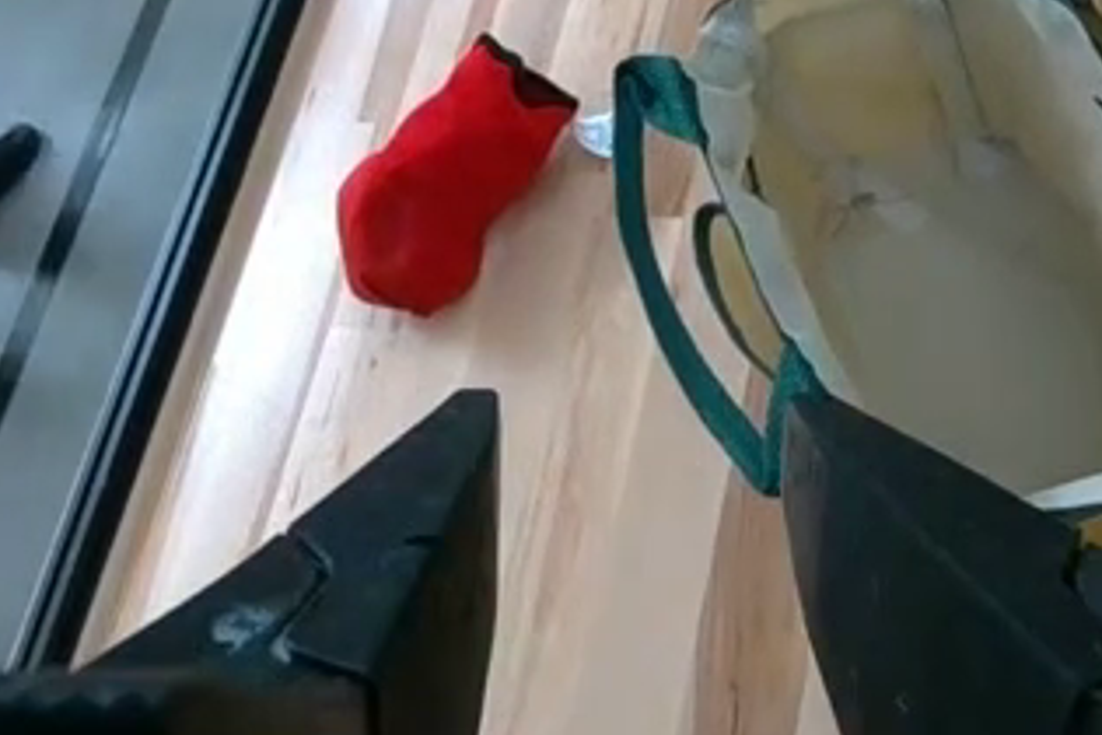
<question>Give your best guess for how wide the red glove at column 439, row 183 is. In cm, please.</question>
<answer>Around 6.0 cm</answer>
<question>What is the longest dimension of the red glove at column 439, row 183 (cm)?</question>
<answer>Around 12.8 cm</answer>
